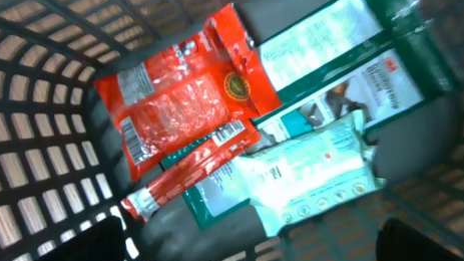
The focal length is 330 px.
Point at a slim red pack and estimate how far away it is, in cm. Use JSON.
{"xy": [237, 136], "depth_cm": 32.4}
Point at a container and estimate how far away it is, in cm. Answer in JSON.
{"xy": [53, 9], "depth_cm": 22.3}
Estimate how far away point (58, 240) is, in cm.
24.4
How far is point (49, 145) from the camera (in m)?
0.275
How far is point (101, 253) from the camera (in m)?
0.084
